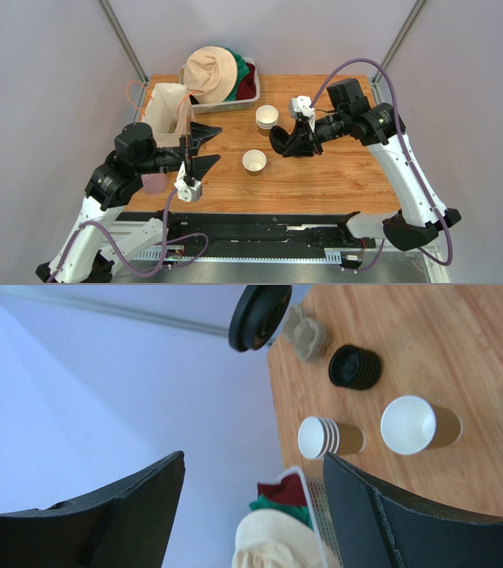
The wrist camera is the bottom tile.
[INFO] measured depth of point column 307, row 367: 786 mm.
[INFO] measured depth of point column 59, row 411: 684 mm.
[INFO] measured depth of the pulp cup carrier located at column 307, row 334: 724 mm.
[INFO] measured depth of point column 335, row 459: 130 mm.
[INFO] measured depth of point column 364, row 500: 94 mm.
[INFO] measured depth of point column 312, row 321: 666 mm.
